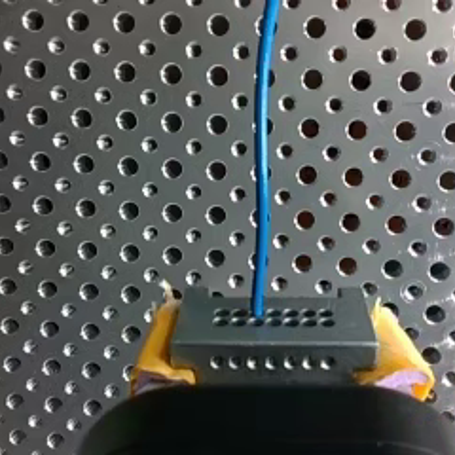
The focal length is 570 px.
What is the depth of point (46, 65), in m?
0.249
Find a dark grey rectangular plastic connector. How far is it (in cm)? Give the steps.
Pixel: (309, 344)
Endpoints: (173, 336), (374, 336)
Apparent size = 374 − 173 = 201 px
Real size ≈ 3.9 cm
Depth = focal length × real size ÷ apparent size = 570 × 3.9 ÷ 201 = 11.1 cm
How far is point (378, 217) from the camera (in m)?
0.250
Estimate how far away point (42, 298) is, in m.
0.274
